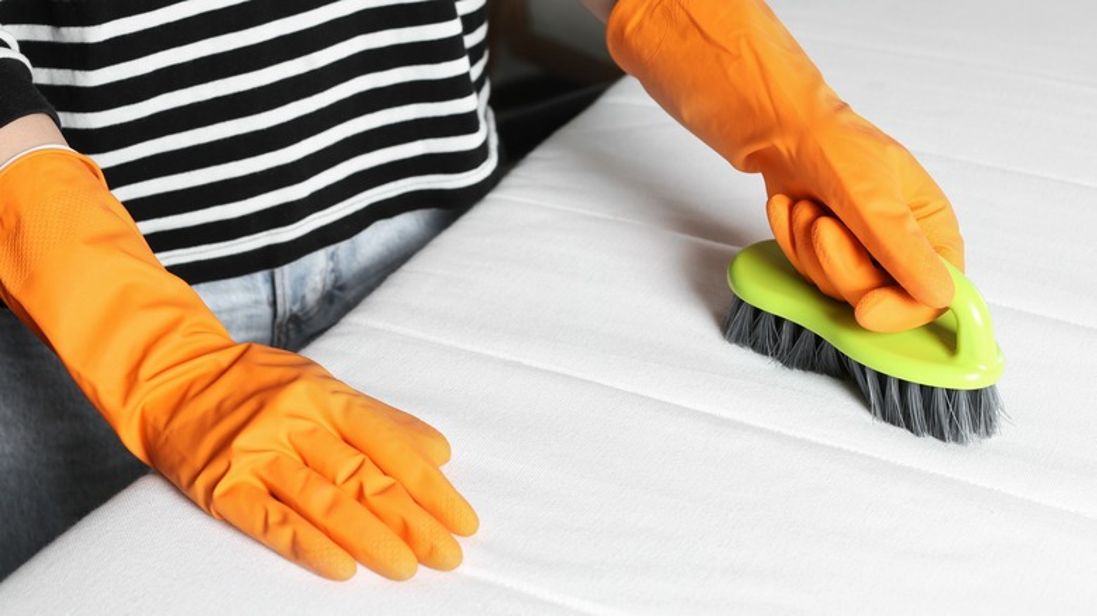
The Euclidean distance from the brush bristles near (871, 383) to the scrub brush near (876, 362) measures 16 millimeters.
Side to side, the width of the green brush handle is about 63 millimeters.
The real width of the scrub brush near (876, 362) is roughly 74 millimeters.
